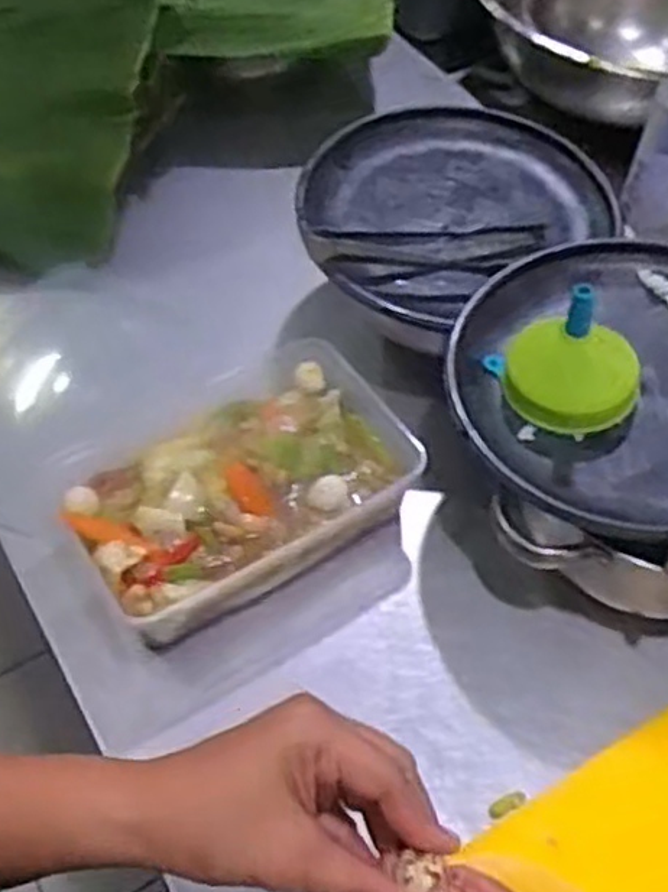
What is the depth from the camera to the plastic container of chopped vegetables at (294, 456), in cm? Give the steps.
Edge pixels: (104, 586), (389, 407)
True size across the line of sight ≈ 22.8 cm
Size in pixels = √((389 − 104)² + (586 − 407)²) = 337 px
Focal length ≈ 1000 px
Distance from the camera = focal length × true size ÷ size in pixels = 1000 × 22.8 ÷ 337 = 67.7 cm
